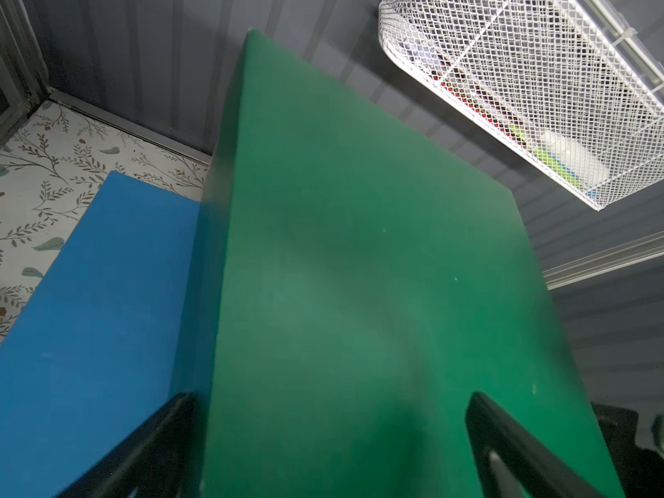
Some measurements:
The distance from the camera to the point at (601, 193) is 15.3 in.
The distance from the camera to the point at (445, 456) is 3.9 in.
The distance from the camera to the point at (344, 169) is 5.3 in.
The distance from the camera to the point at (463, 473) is 4.0 in.
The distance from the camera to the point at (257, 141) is 4.5 in.
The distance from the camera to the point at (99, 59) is 16.4 in.
